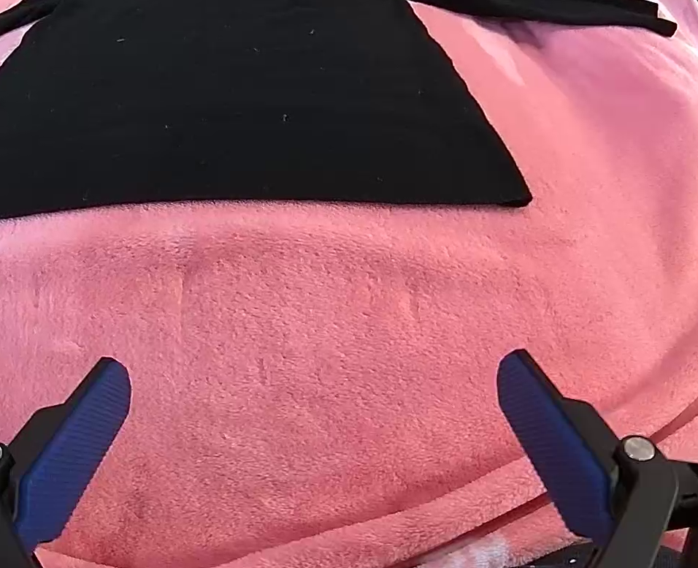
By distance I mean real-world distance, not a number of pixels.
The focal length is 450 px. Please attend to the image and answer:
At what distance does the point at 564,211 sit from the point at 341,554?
0.747 feet

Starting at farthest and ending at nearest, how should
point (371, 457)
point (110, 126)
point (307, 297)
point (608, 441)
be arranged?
point (110, 126), point (307, 297), point (371, 457), point (608, 441)

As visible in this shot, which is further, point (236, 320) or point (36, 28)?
point (36, 28)

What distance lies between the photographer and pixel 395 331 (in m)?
0.201

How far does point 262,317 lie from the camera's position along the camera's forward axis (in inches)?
7.72

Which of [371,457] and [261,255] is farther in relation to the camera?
[261,255]

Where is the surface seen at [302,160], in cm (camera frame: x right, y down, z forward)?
(-2.5, -6.6, 23.4)

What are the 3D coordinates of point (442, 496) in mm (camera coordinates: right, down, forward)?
(37, 83, 159)

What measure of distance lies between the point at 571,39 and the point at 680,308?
0.334 m

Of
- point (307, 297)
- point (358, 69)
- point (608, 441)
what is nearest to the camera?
point (608, 441)

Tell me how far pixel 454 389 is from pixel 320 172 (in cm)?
12.9

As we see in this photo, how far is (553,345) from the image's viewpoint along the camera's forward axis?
210 millimetres

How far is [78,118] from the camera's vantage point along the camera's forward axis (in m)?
0.240

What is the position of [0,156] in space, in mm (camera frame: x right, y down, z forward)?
(-229, -77, 222)

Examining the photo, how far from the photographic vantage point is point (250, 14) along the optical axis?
321mm

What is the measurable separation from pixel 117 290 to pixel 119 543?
4.58 inches

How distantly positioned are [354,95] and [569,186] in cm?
15.7

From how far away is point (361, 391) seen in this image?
18.7 cm

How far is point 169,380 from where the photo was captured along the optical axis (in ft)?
0.585

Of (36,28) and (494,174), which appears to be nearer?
(494,174)

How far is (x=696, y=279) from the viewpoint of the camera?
25.3 cm

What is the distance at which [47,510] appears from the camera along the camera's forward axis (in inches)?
2.45

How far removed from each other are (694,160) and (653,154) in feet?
0.149
